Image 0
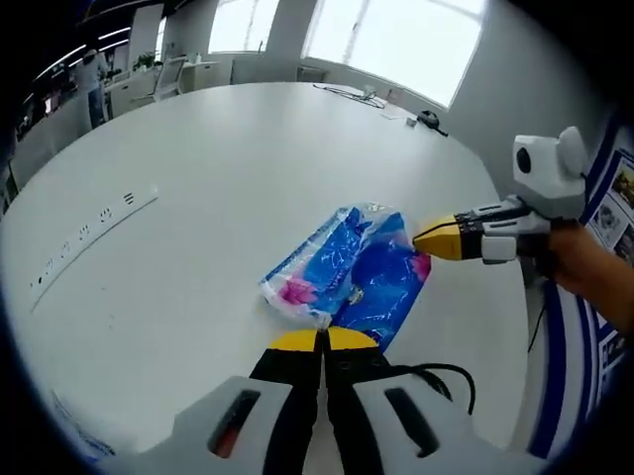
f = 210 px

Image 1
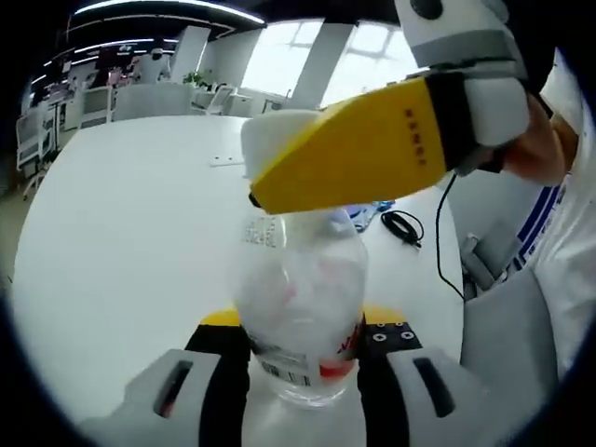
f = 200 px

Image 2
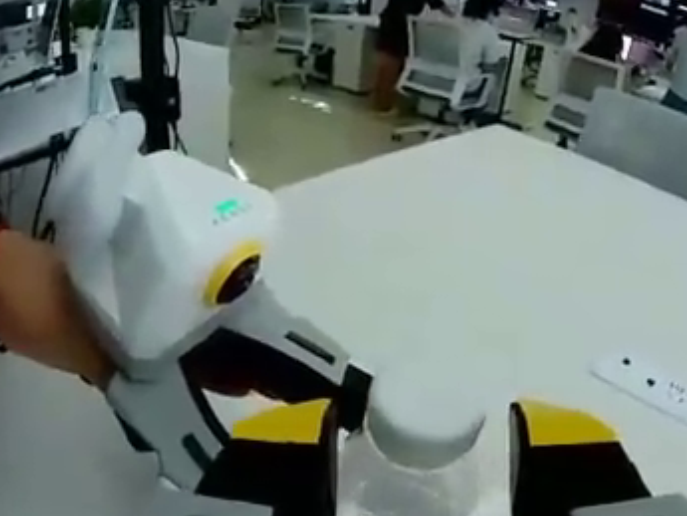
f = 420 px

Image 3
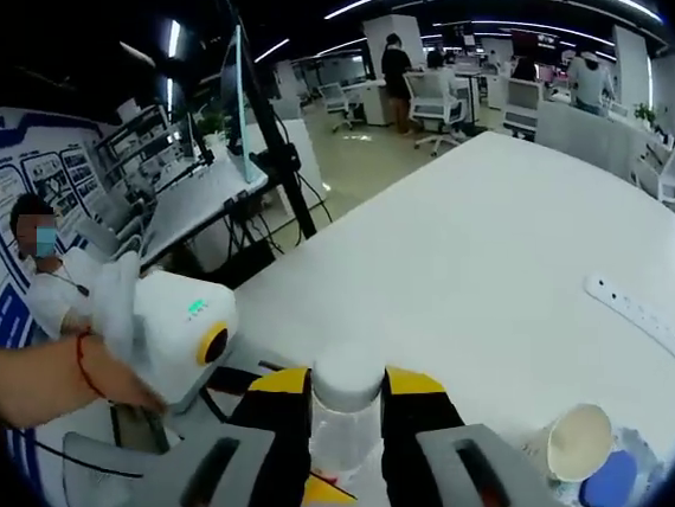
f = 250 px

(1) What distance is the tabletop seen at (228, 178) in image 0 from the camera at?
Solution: 24.9 cm, roughly.
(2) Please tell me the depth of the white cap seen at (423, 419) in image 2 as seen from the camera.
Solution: Approximately 10.8 cm.
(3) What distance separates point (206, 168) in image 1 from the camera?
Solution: About 35.6 cm.
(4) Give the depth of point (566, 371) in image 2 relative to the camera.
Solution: Roughly 32.1 cm from the viewpoint.
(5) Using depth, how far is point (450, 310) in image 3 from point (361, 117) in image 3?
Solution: I'd say 448.6 cm.
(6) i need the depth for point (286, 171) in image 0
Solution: I'd say 28.8 cm.
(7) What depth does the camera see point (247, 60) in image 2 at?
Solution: 429.9 cm or so.
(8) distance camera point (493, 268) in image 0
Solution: 27.4 cm.
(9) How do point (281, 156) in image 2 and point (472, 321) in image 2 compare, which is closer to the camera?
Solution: I'd say point (472, 321) in image 2.
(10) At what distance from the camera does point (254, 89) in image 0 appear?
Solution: It's roughly 64.8 cm from the lens.
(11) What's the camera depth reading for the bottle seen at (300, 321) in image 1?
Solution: Its depth is about 6.7 cm.
